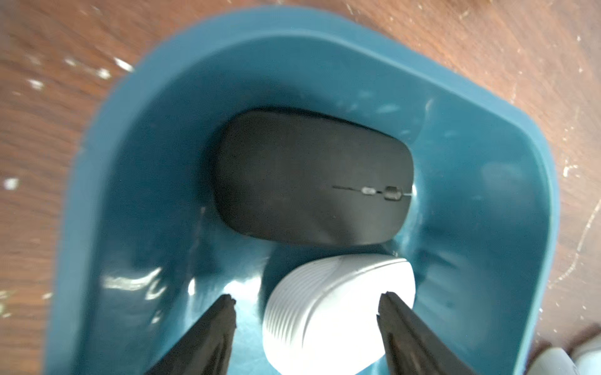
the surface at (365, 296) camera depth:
10.4 cm
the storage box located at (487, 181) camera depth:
10.0 cm
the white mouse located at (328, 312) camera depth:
9.4 cm
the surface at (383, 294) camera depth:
9.2 cm
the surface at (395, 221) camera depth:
10.9 cm
